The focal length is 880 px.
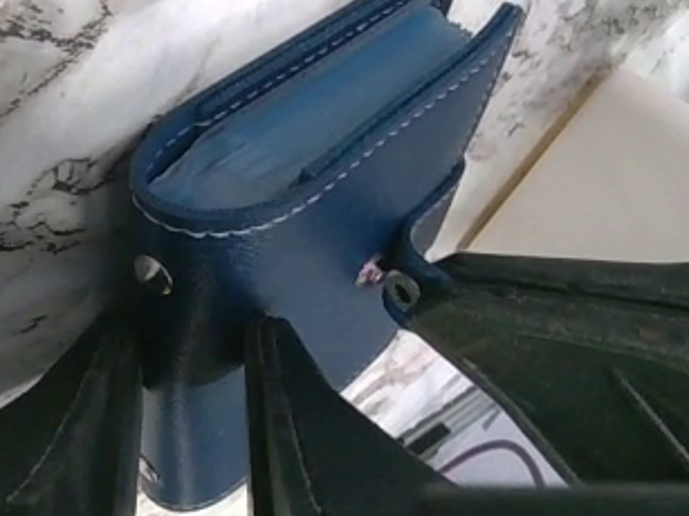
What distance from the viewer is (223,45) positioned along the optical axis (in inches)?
4.64

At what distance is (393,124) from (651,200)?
6.69 inches

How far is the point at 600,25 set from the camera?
26.0cm

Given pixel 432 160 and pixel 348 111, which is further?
pixel 432 160

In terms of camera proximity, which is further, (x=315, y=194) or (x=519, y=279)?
(x=519, y=279)

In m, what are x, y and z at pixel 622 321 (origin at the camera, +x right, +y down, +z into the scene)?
(0.048, 0.011, 0.161)

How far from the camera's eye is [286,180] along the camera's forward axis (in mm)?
121

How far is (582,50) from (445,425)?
0.44m

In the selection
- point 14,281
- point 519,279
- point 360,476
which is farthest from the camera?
point 519,279

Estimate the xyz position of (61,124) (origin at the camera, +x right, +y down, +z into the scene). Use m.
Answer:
(-0.034, -0.016, 0.102)

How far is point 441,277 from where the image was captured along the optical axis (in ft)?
0.56

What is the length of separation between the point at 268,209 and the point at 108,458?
1.48 inches

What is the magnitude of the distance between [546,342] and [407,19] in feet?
0.21

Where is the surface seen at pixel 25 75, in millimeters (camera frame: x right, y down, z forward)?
(-35, -20, 92)

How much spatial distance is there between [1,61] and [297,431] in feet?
0.16

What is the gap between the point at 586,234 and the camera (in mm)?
287

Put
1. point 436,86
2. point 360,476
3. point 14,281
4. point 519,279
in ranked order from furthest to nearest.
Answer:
point 519,279 > point 436,86 > point 14,281 > point 360,476

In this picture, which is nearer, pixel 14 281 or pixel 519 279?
pixel 14 281

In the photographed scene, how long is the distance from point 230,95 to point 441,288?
0.06 meters

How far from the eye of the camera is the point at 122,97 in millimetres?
108

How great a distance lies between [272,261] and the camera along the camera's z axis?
0.13 metres

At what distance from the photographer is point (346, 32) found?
0.14 metres

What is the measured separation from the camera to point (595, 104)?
293 mm
